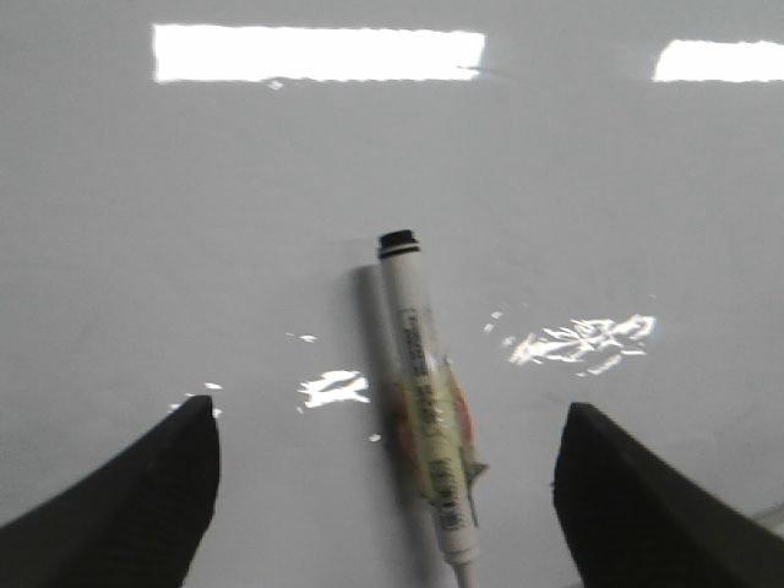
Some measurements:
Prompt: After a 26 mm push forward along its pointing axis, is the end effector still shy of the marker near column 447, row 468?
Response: Yes

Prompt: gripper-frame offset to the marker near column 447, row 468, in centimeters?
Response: right 1.9, down 5.9 and forward 6.6

